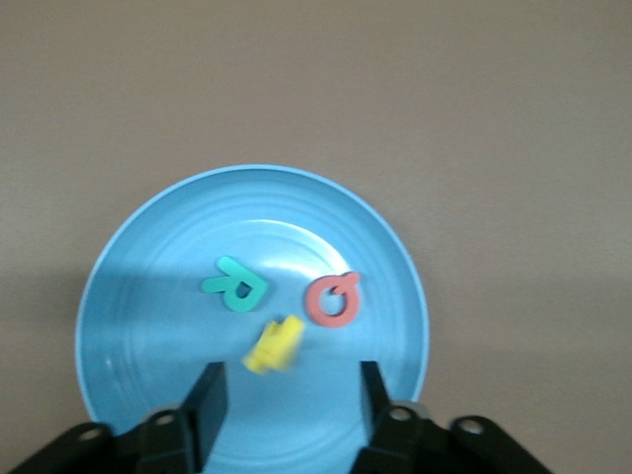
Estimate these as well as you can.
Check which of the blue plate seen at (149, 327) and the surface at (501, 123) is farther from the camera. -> Comparing the blue plate seen at (149, 327) with the surface at (501, 123), the object at greater depth is the surface at (501, 123).
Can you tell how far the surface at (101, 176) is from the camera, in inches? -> Looking through the camera, the surface at (101, 176) is about 9.4 inches away.
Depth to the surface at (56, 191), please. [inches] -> From the lens, the surface at (56, 191) is about 9.3 inches away.
